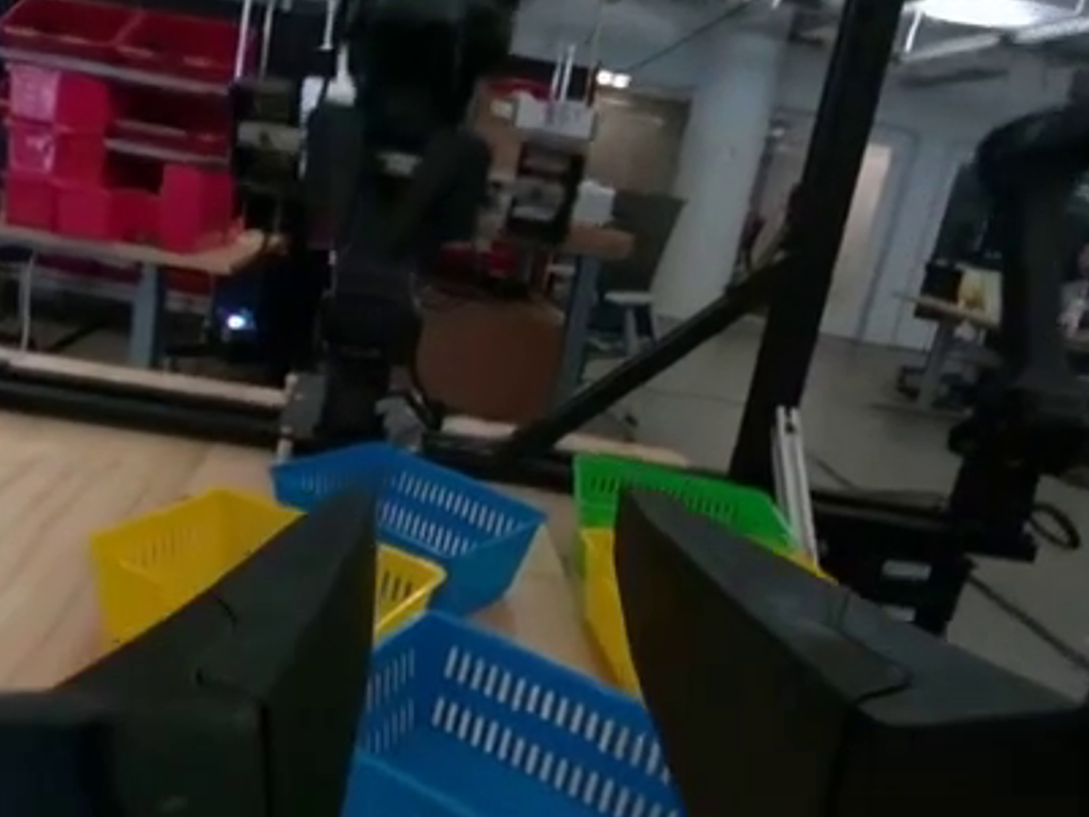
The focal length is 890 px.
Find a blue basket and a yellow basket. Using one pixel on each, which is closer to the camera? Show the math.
Blue basket: pixel (453, 521), depth ≈ 60.9 cm
Yellow basket: pixel (167, 551), depth ≈ 50.0 cm
Compare the depths: 50.0 < 60.9
Closer to the camera: yellow basket
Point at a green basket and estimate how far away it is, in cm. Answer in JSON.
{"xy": [725, 494], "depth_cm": 70.2}
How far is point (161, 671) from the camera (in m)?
0.062
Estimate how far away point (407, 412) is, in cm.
80.2
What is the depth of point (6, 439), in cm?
69.0
